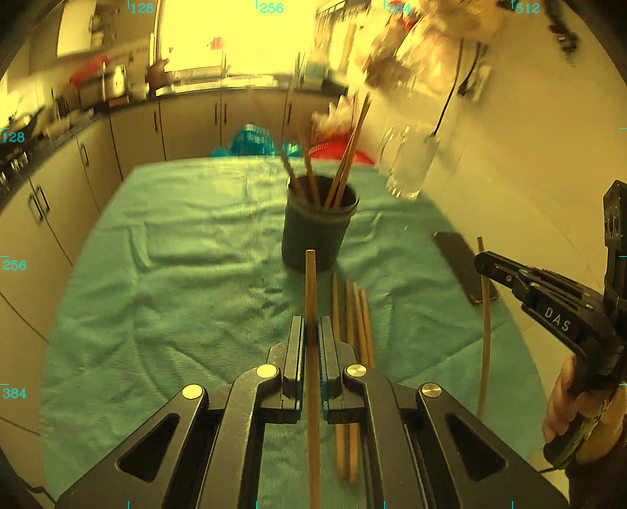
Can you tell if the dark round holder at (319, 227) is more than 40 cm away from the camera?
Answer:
No
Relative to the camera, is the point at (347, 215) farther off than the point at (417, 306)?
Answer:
No
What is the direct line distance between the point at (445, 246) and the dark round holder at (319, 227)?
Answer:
Approx. 27.6 cm
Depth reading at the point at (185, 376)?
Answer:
Approx. 19.0 cm
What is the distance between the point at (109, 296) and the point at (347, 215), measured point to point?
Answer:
Approx. 30.8 cm
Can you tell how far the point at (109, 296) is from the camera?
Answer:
Approx. 22.1 cm
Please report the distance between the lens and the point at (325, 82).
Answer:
Approx. 138.8 cm
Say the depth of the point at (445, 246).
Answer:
Approx. 39.4 cm
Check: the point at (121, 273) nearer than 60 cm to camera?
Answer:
Yes
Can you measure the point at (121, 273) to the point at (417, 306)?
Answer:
Approx. 40.2 cm
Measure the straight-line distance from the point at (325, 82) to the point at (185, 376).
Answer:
Approx. 185.7 cm
